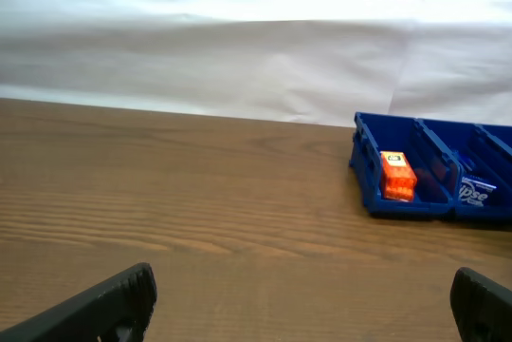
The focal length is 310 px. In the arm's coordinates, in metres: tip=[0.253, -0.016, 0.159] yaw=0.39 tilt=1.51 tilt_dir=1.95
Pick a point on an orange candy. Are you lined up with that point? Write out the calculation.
Orange candy: pixel (399, 180)
Where the gripper would land if it went straight down: below the image
Error right in the image ~ 0.131 m
Error up in the image ~ 0.284 m
Image right, in the arm's axes = (cos(yaw), sin(yaw)) = (cos(0.39), sin(0.39)) = (0.925, 0.380)
Image up, in the arm's axes = (-sin(yaw), cos(yaw)) = (-0.380, 0.925)
Move = error right * image right + error up * image up = 0.131 * (0.925, 0.380) + 0.284 * (-0.380, 0.925) = (0.013, 0.312) m
New position = tip + move = (0.253, -0.016) + (0.013, 0.312) = (0.266, 0.296) m
Length of the move = sqrt(0.013**2 + 0.312**2) = 0.312 m
Lined up (within 0.02 m)? 0.312 >= 0.02, so no
